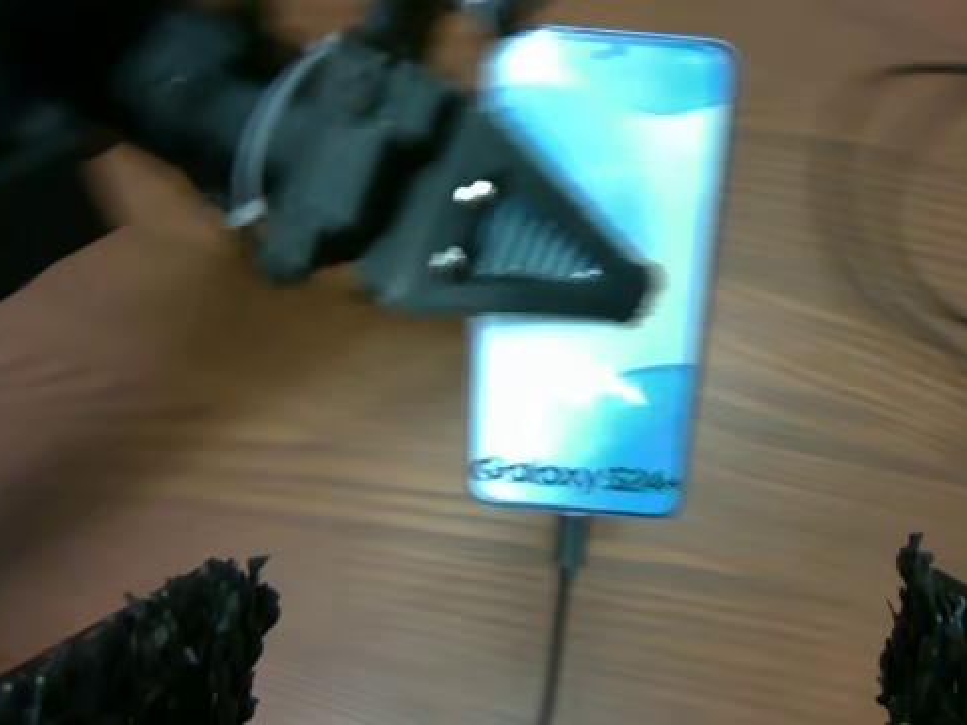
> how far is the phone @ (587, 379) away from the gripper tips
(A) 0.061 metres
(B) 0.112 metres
B
